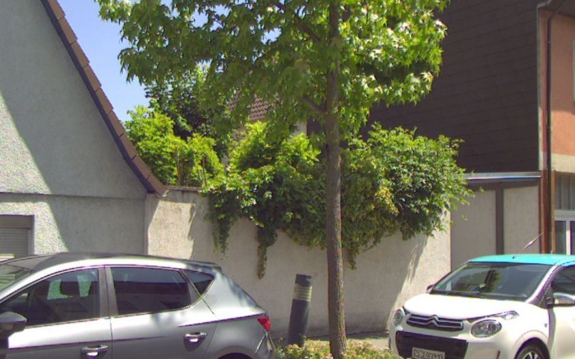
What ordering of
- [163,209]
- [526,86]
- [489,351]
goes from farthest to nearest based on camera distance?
[526,86] > [163,209] > [489,351]

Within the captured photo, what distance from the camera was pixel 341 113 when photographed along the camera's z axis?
8153mm

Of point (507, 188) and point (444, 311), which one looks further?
point (507, 188)

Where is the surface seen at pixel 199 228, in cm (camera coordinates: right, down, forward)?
(-135, 71, 1029)

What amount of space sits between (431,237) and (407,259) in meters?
0.81

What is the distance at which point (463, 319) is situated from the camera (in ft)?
25.3

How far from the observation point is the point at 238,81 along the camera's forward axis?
7.38 m

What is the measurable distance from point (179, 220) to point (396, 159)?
4.23 metres

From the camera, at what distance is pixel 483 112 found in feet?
56.7

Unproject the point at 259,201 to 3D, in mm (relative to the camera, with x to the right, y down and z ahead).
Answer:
(-462, 338, 10694)

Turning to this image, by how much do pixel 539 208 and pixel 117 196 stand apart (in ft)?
34.8

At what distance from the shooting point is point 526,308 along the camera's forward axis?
25.9 ft

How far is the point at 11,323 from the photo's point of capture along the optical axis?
3971 millimetres

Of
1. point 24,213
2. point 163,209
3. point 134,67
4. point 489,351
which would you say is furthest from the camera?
point 163,209

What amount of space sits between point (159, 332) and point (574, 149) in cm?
1488

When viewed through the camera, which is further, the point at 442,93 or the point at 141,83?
the point at 442,93

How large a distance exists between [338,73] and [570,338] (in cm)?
388

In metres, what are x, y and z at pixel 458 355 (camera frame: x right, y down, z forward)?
(1.77, 1.82, 7.60)

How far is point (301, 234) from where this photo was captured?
11.4m

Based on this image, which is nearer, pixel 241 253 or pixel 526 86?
pixel 241 253

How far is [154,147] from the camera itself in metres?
11.7

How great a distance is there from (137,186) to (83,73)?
70.2 inches

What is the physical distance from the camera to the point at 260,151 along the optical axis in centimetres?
1158
